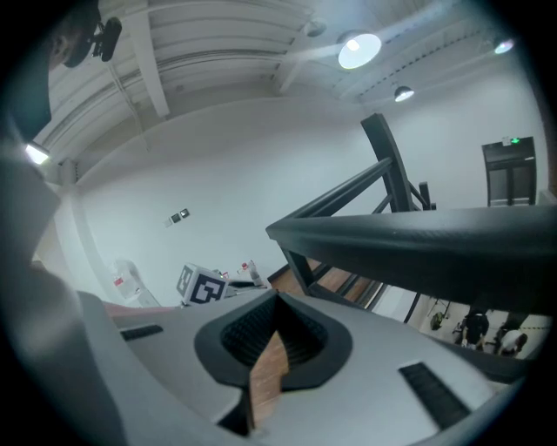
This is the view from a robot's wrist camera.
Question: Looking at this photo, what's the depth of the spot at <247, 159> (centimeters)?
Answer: Approximately 165.6 cm.

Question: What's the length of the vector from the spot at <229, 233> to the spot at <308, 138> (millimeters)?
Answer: It's about 2084 mm.

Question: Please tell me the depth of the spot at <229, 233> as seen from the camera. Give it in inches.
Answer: The depth is 61.5 in.

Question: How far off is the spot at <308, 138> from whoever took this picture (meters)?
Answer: Estimated at 2.107 m.

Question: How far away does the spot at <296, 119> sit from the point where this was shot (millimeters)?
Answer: Estimated at 2009 mm.

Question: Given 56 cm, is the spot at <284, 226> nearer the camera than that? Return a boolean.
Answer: true

